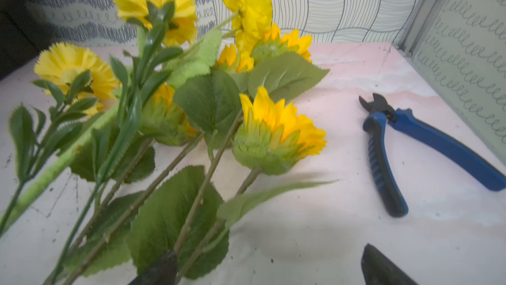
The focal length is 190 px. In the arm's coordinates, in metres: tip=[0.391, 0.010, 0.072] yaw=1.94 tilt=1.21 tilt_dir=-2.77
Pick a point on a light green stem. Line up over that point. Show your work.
Light green stem: at (65, 158)
Spot straight below the gripper: (267, 281)
Offset right in the image ≈ -0.138 m
Offset up in the image ≈ 0.054 m
Image right, in the arm's axes = (cos(yaw), sin(yaw)) = (cos(1.94), sin(1.94)) = (-0.361, 0.933)
Image up, in the arm's axes = (-sin(yaw), cos(yaw)) = (-0.933, -0.361)
Move = offset right × image right + offset up × image up = -0.138 × (-0.361, 0.933) + 0.054 × (-0.933, -0.361) = (-0.001, -0.148) m
Goal = tip + move = (0.391, 0.010) + (-0.001, -0.148) = (0.390, -0.138) m
Length of the move = √((-0.001)² + (-0.148)²) = 0.148 m
Lined up before the move (within 0.02 m)? 0.148 ≥ 0.02, so no
